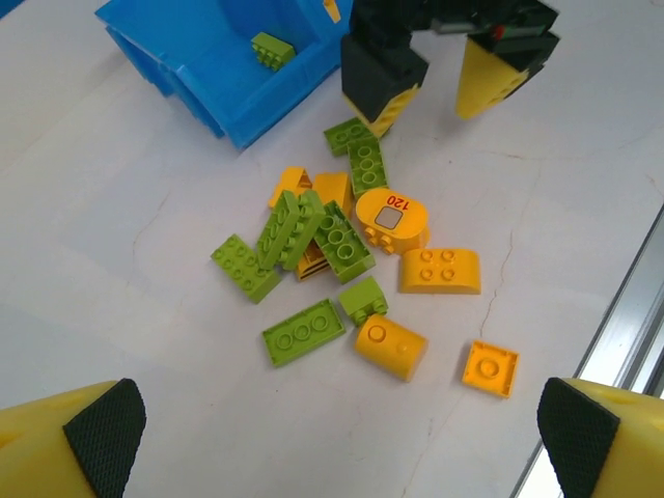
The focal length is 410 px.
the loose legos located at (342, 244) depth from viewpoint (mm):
324
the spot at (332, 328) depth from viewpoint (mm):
327
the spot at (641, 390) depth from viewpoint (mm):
267
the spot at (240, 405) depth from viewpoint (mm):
325
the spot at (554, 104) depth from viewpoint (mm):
387
